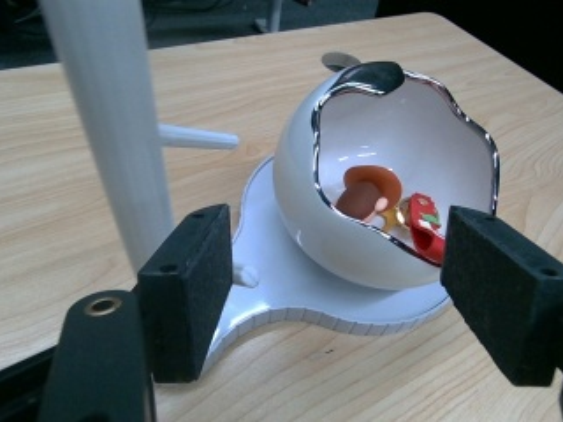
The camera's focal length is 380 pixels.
Operator: Is the point at (475, 201) nearer than 0.09m to the camera or not? Format: JSON
Robot: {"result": false}
Operator: How far away from the viewer does the white pole @ (108, 113) sit, in m? Format: JSON
Robot: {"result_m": 0.100}
Operator: Which lies at the greater depth: the point at (296, 201) or the side peg @ (192, 136)? Format: JSON
Robot: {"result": "point at (296, 201)"}
Operator: Between the point at (150, 197) and the point at (192, 166), what's the distance, in m? Format: JSON
Robot: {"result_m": 0.184}
Operator: Is the white egg-shaped bowl @ (343, 247) more remote from the camera than the point at (423, 396)? Format: JSON
Robot: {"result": false}
